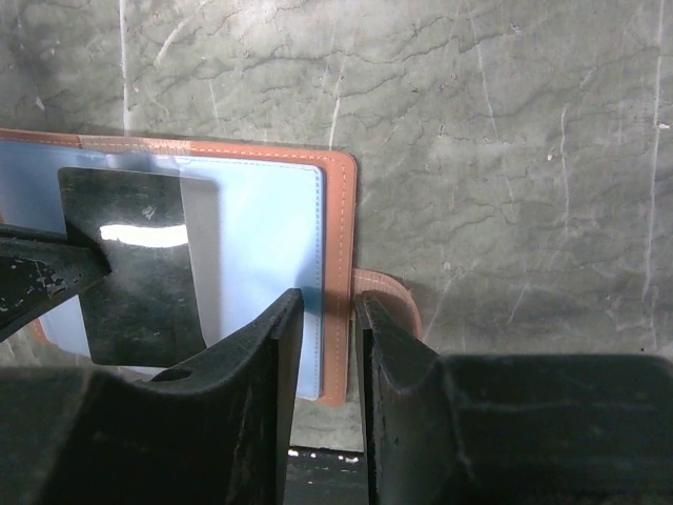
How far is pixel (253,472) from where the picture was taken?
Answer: 7.5 cm
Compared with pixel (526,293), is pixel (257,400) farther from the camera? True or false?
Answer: false
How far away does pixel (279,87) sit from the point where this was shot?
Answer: 13.0 cm
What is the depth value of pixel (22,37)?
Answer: 14.4 cm
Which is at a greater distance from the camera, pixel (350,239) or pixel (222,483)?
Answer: pixel (350,239)
